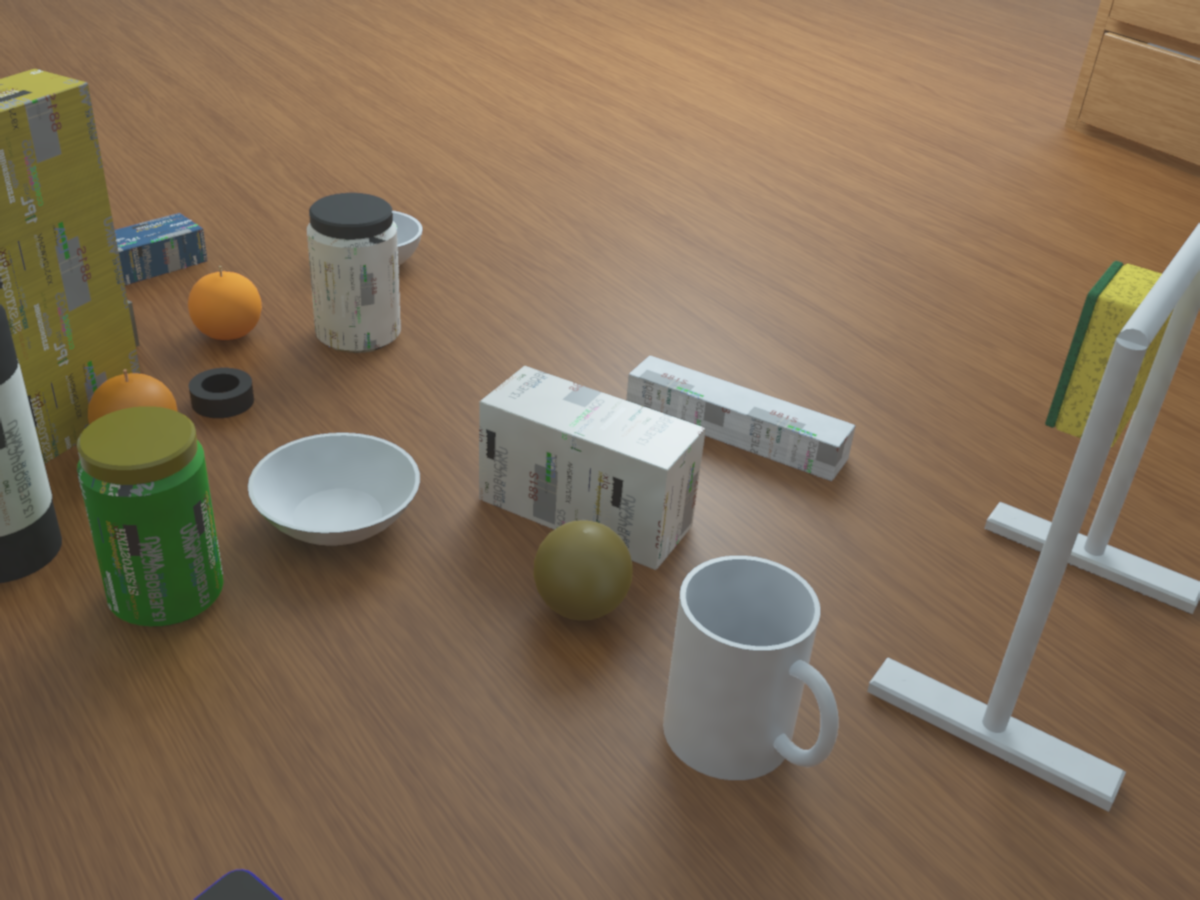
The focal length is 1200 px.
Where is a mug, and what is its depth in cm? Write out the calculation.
Position in the image: (739, 684)
Endpoints: (722, 557), (760, 775)
Apparent size = sqrt((760 - 722)^2 + (775 - 557)^2) = 221 px
Physical size ≈ 13.5 cm
Depth = focal length * physical size / apparent size = 1200 * 13.5 / 221 = 73.3 cm
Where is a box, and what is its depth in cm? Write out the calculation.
Position in the image: (743, 417)
Endpoints: (628, 379), (848, 454)
Apparent size = sqrt((848 - 628)^2 + (454 - 379)^2) = 232 px
Physical size ≈ 20.1 cm
Depth = focal length * physical size / apparent size = 1200 * 20.1 / 232 = 104.0 cm
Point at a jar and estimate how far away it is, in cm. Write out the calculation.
Position in the image: (354, 272)
Endpoints: (349, 193), (358, 352)
Apparent size = sqrt((358 - 349)^2 + (352 - 193)^2) = 159 px
Physical size ≈ 14.4 cm
Depth = focal length * physical size / apparent size = 1200 * 14.4 / 159 = 108.7 cm
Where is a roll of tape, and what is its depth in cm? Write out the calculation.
Position in the image: (218, 401)
Endpoints: (190, 396), (252, 389)
Apparent size = sqrt((252 - 190)^2 + (396 - 389)^2) = 62 px
Physical size ≈ 5.0 cm
Depth = focal length * physical size / apparent size = 1200 * 5.0 / 62 = 96.8 cm
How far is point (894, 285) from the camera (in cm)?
131.0
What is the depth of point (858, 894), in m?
0.67
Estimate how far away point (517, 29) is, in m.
2.03
